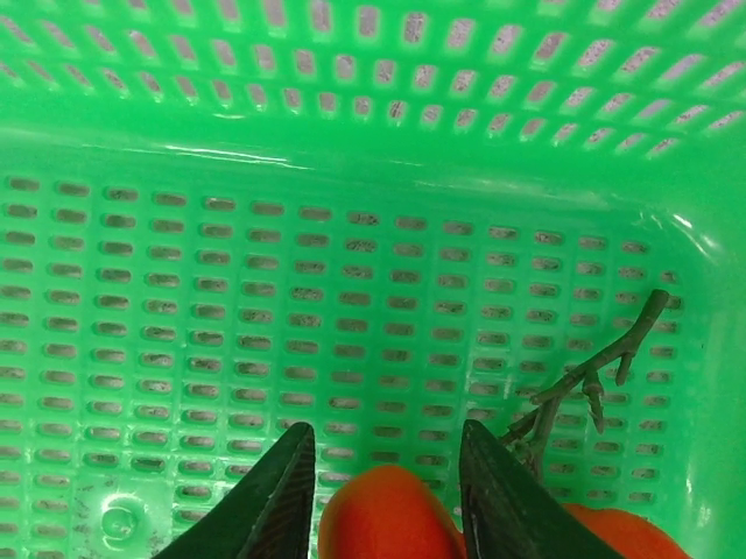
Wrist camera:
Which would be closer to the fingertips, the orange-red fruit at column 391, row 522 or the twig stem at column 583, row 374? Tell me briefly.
Should be the orange-red fruit.

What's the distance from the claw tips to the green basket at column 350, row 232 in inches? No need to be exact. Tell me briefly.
roughly 2 inches

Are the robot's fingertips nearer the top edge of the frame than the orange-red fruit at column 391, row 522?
Yes.

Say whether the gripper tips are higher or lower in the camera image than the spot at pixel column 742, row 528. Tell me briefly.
In the camera image, the gripper tips appear higher than the spot at pixel column 742, row 528.

